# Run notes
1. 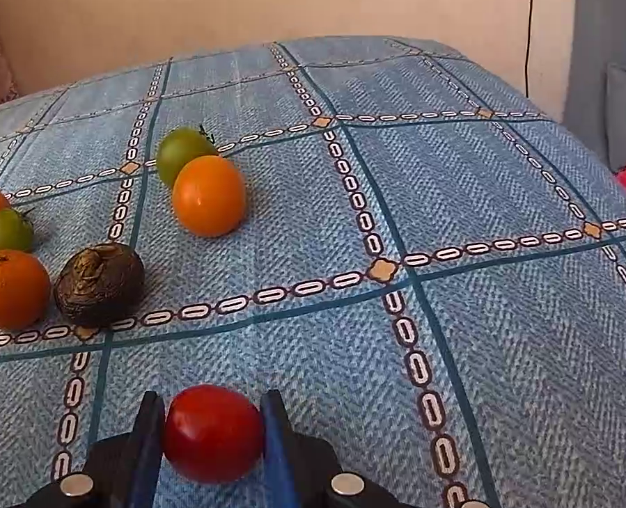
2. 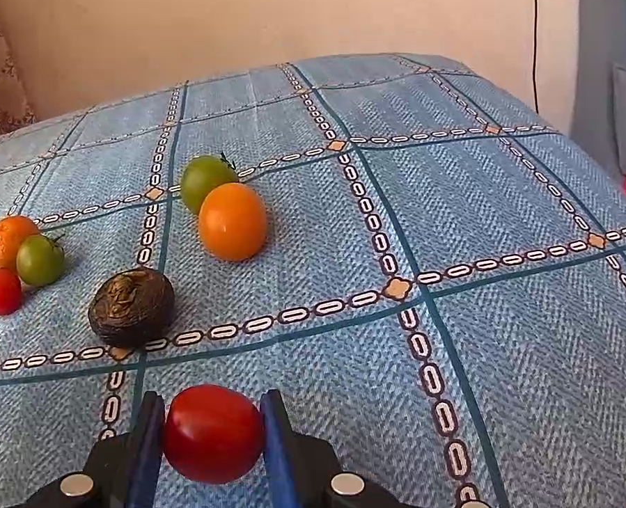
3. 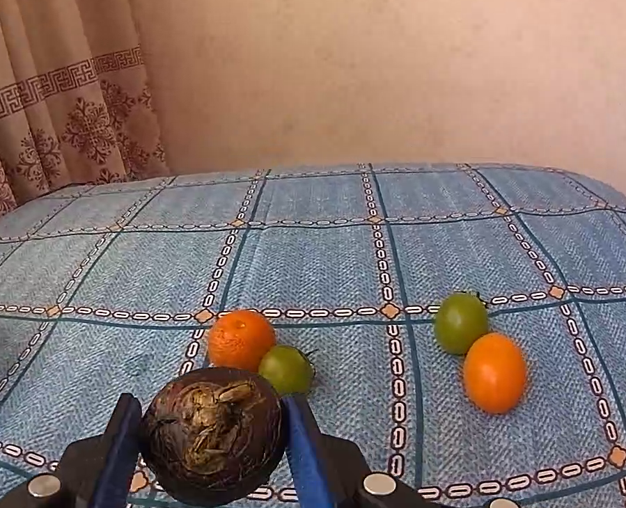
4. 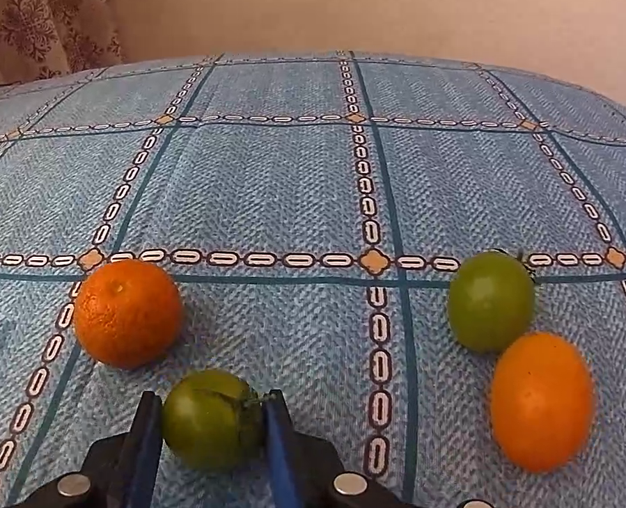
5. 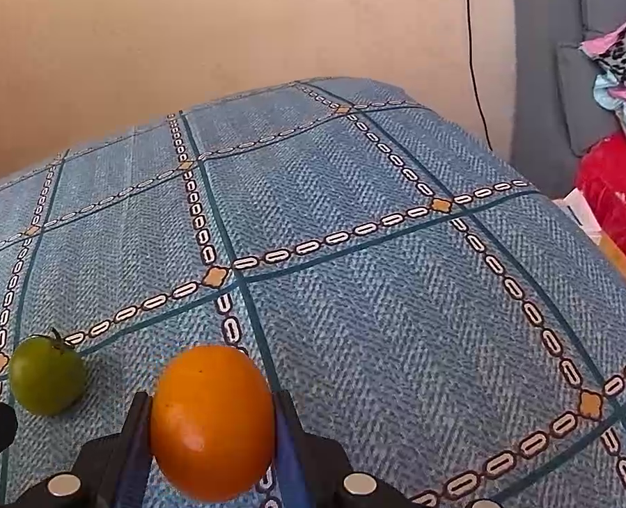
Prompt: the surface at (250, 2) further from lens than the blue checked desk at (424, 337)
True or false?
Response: true

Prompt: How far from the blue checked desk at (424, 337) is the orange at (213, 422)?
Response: 9.9 centimetres

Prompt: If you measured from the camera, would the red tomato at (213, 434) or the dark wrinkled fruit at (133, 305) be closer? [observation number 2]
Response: the red tomato

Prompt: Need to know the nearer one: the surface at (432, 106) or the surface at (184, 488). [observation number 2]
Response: the surface at (184, 488)

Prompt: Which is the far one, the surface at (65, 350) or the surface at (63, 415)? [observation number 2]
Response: the surface at (65, 350)

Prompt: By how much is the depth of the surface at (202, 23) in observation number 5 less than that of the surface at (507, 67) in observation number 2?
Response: 27.0 centimetres

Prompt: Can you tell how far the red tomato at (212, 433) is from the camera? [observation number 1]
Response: 9.9 centimetres

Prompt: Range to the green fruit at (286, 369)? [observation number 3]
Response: 21.5 centimetres

